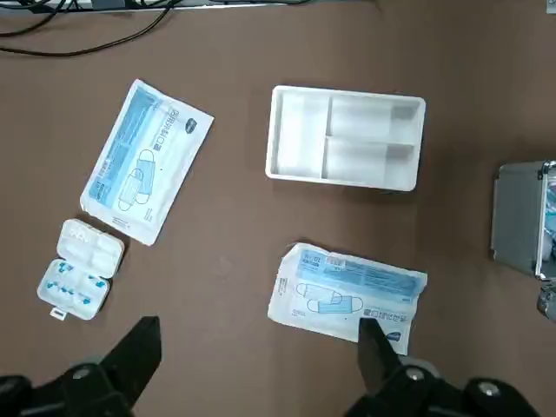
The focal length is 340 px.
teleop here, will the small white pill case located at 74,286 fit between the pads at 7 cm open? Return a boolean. False
